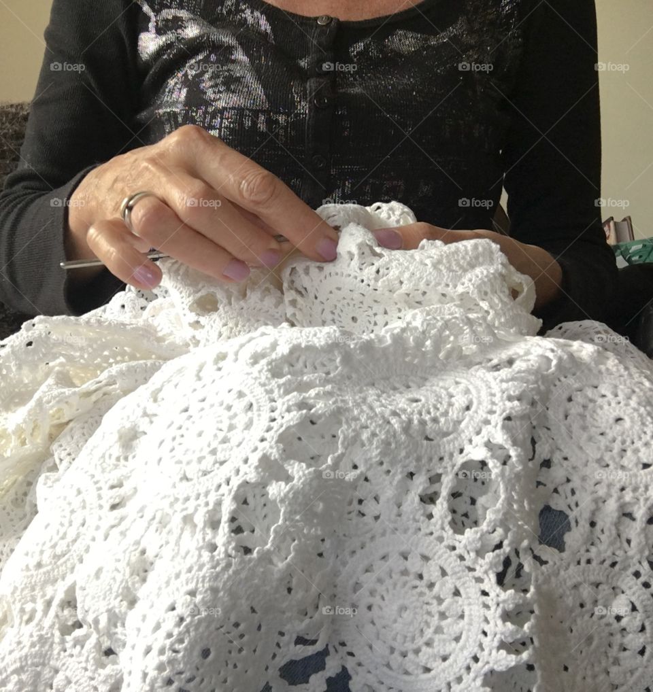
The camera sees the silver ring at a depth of 0.504 m.
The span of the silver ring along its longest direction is 0.019 m.
